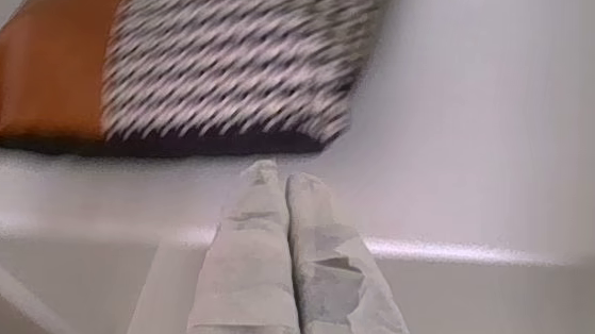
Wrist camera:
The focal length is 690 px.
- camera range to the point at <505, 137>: 59 centimeters
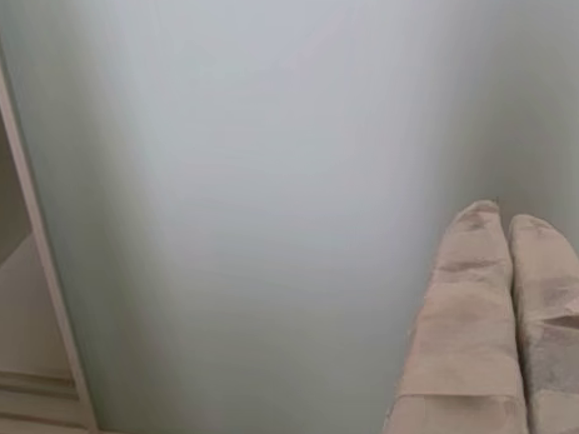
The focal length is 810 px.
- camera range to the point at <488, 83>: 61 centimeters
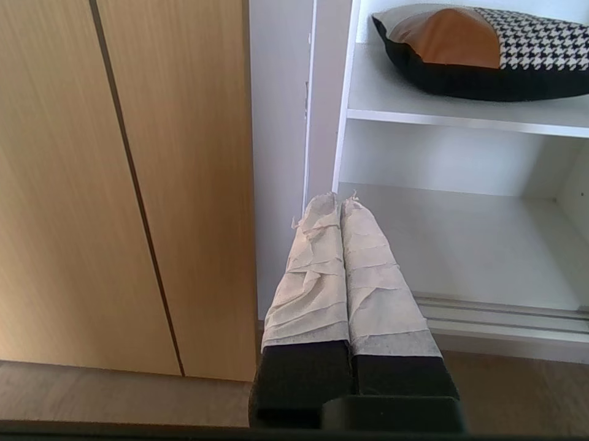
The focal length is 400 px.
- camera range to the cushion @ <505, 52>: 72 centimeters
